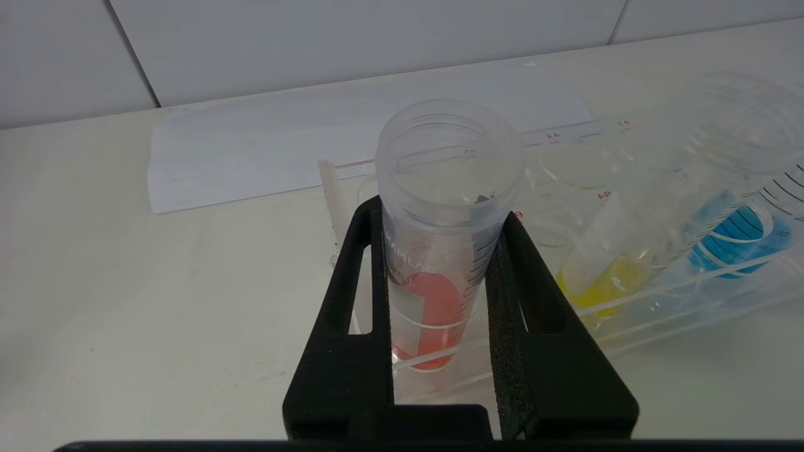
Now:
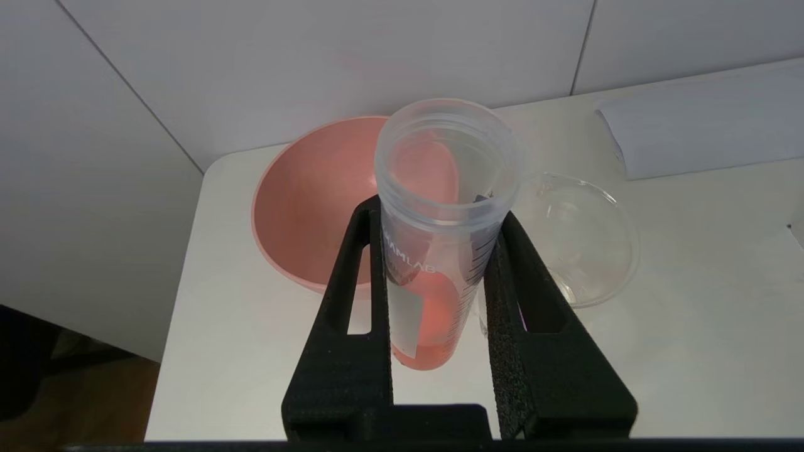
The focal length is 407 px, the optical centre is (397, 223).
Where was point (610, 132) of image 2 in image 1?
[168, 151]
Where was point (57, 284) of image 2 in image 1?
out of view
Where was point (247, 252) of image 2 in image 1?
out of view
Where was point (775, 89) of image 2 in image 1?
[384, 102]
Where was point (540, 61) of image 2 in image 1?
[64, 54]
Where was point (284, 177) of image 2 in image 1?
out of view
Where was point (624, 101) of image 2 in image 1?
[206, 113]
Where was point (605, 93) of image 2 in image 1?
[198, 106]
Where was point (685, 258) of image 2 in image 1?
[177, 327]
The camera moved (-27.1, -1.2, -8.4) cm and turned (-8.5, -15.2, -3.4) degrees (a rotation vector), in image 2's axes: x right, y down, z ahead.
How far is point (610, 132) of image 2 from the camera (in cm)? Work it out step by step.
Same point in image 1: (168, 151)
Lens distortion: small
Without the rotation = (168, 151) rotated by (8.5, 15.2, 3.4) degrees = (295, 88)
Shift in x = 295 - 610 = -315 px
Pixels from centre = 295 - 397 = -102 px
Depth = (focal length * move right - pixels from centre * move ahead) / shift = (407 * (-27.1) - (-102) * (-8.4)) / (-315) = (-11029.7 - 856.8) / (-315) = -11886.5 / (-315) = 37.7 cm
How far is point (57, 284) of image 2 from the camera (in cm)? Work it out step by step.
Same point in image 1: out of view, so can't triangulate
Depth by eye: about 59.4 cm
